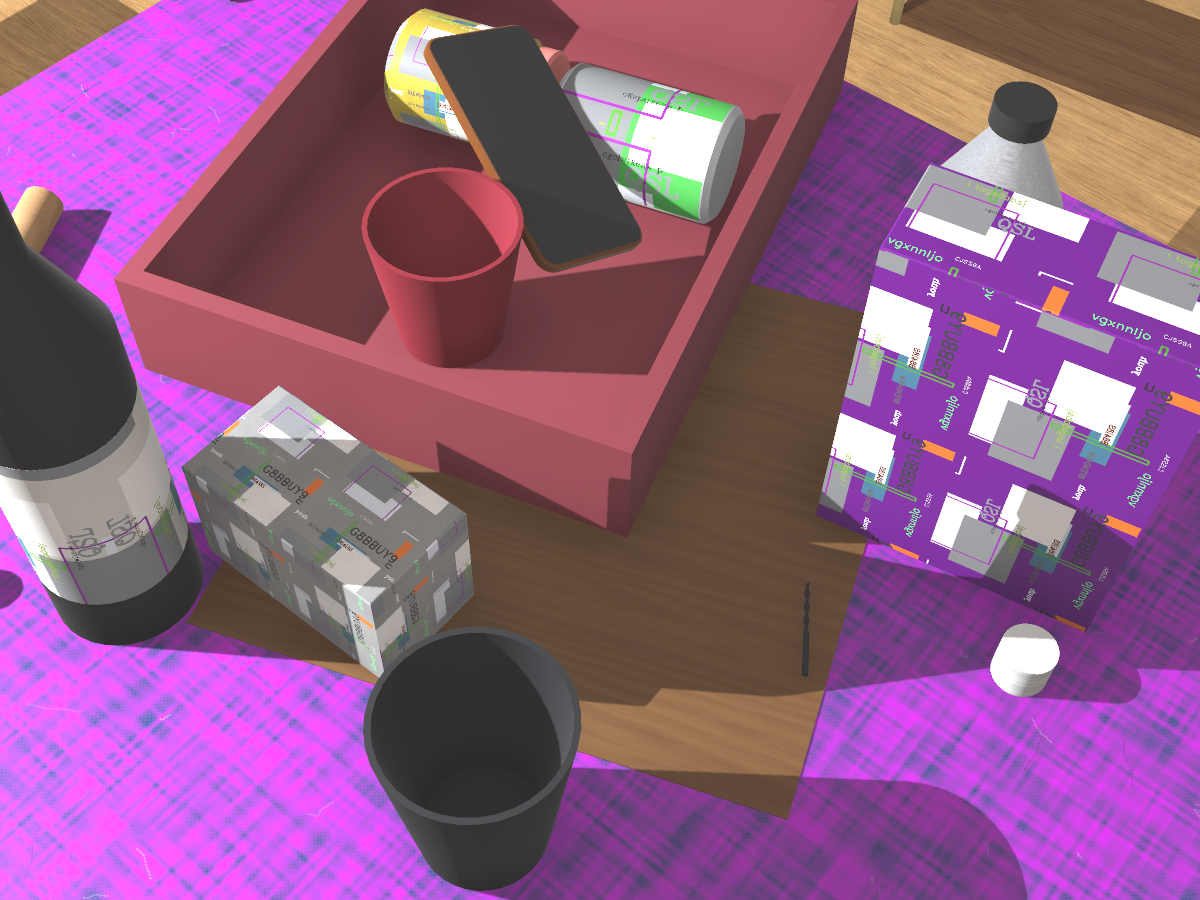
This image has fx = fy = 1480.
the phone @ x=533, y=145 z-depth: 33.9 inches
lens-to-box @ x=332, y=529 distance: 27.5 inches
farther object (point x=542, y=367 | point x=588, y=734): Point x=542, y=367
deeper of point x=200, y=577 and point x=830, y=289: Point x=830, y=289
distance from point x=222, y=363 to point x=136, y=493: 6.3 inches
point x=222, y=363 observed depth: 32.2 inches
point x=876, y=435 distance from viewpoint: 28.7 inches
